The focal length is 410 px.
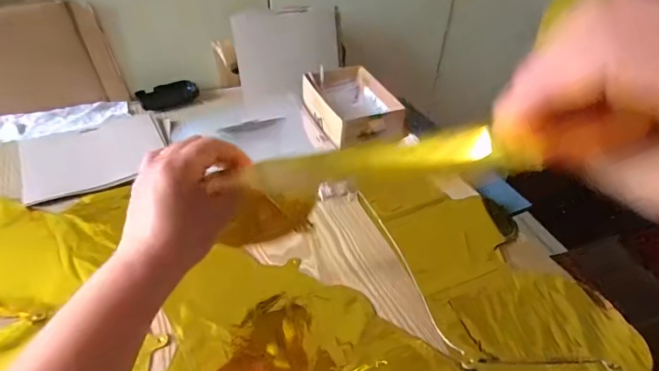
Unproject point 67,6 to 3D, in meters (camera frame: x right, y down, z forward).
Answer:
(-0.433, -0.297, 0.711)

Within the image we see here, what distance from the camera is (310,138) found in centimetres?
79.9

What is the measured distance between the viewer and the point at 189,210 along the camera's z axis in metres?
0.301

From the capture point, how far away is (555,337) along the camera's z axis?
1.453 feet

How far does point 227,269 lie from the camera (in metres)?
0.509

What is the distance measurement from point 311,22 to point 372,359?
64.3 centimetres

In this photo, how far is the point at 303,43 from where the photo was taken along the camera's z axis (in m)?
0.825

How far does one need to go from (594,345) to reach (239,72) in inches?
28.48

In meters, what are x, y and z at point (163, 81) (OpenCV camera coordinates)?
(-0.325, -0.205, 0.831)

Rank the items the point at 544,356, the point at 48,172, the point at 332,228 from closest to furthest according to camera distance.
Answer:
the point at 544,356, the point at 332,228, the point at 48,172

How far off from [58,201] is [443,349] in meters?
0.555

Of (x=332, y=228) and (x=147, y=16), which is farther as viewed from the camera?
(x=147, y=16)

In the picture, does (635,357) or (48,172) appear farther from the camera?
(48,172)

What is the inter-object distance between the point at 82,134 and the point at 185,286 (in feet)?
1.244

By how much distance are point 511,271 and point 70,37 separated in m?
0.801

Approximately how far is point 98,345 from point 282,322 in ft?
0.776

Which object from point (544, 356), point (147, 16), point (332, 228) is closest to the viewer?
point (544, 356)

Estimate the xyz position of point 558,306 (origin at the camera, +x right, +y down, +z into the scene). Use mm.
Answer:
(267, 141, 466)

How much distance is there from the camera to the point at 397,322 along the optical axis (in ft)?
1.511

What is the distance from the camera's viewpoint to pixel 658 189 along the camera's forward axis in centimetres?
13.3

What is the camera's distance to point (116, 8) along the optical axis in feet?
2.432

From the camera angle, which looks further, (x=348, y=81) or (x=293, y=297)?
(x=348, y=81)

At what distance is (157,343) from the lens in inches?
17.11
